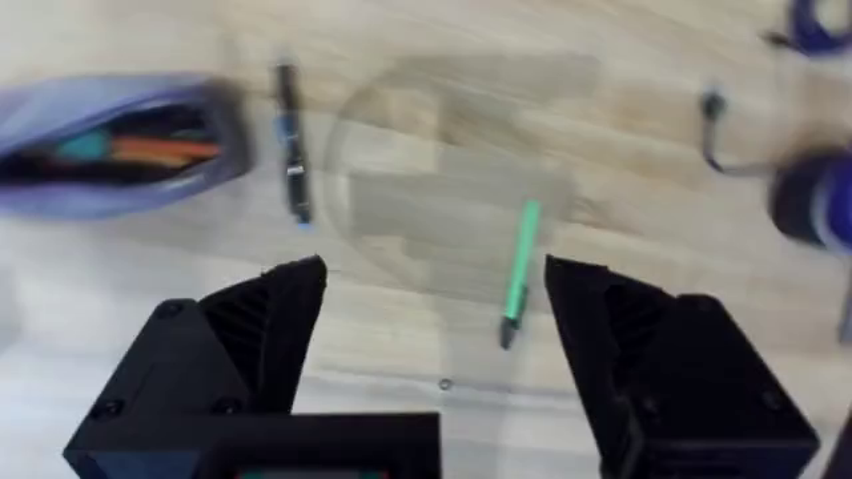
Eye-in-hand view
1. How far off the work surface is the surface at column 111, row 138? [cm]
Its height is 3.4 cm.
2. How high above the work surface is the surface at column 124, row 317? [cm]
It's 0.0 cm up.
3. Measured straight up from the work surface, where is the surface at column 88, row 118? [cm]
It's 8.8 cm up.
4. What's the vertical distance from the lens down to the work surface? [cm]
The camera is at 41.8 cm.
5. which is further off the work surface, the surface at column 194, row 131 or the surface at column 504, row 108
The surface at column 194, row 131 is higher.
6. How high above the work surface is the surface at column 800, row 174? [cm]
Its height is 1.9 cm.
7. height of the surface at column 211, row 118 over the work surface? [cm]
It's 4.0 cm up.
